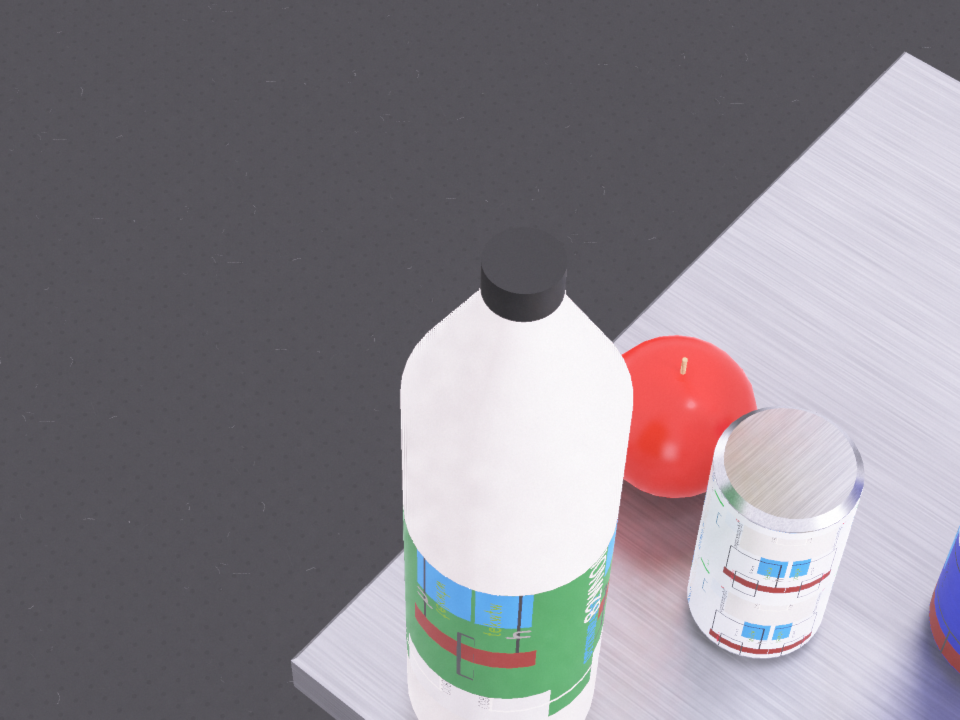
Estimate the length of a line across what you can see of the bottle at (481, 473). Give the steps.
Physical span ≈ 8.5 cm
Edges: (402, 473), (623, 473)
Span in the image = 623 − 402 = 221 px
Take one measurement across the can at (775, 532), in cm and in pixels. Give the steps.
Physical span ≈ 6.4 cm
Edges: (703, 510), (841, 553)
Span in the image = √((841 − 703)² + (553 − 510)²) = 145 px
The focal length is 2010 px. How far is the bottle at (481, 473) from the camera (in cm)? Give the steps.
Depth = focal length × physical span ÷ span in the image = 2010 × 8.5 ÷ 221 = 77.3 cm
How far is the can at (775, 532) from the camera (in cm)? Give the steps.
Depth = focal length × physical span ÷ span in the image = 2010 × 6.4 ÷ 145 = 88.7 cm
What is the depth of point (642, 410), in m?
0.959
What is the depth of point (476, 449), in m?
0.730
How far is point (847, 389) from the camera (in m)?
1.051
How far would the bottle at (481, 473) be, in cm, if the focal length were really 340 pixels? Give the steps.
Depth = focal length × physical span ÷ span in the image = 340 × 8.5 ÷ 221 = 13.1 cm
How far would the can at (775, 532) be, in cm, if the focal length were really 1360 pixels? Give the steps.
Depth = focal length × physical span ÷ span in the image = 1360 × 6.4 ÷ 145 = 60.0 cm
